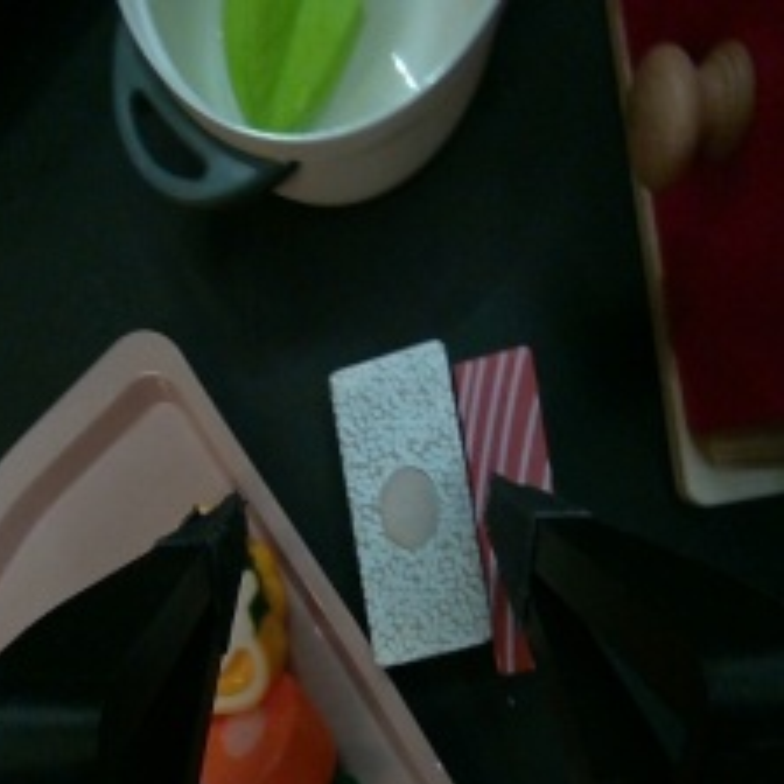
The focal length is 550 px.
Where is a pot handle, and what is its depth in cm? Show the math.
Position in the image: (190, 166)
Opposite edges: (113, 85), (251, 198)
Span in pixels = √((251 - 113)² + (198 - 85)²) = 178 px
True span ≈ 4.6 cm
Distance from the camera = focal length × true span / span in pixels = 550 × 4.6 / 178 = 14.2 cm
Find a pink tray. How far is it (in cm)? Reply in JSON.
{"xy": [134, 442], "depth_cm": 19.2}
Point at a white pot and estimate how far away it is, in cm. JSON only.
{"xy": [414, 68], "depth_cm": 18.5}
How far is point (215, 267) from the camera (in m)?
0.19
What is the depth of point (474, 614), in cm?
15.4
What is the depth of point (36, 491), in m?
0.19
